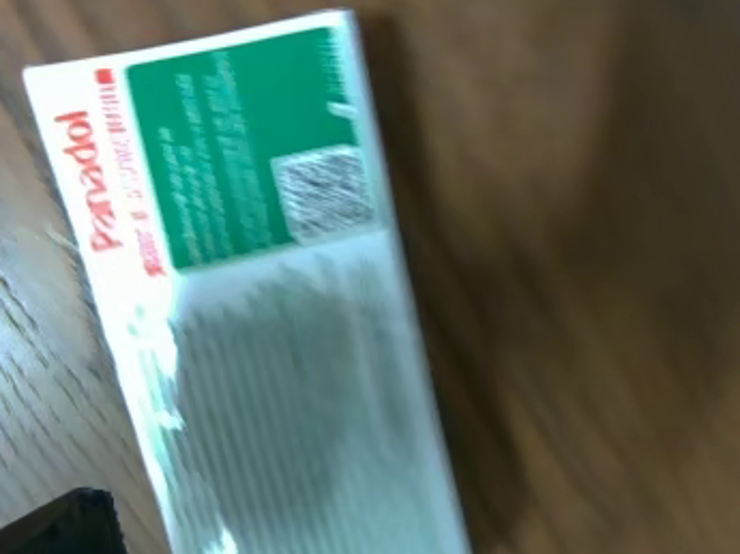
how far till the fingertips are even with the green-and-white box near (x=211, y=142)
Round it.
~0.04 m
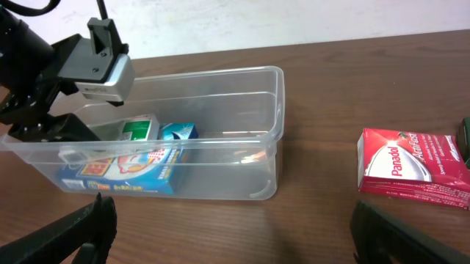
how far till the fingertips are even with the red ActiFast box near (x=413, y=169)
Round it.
~0.11 m
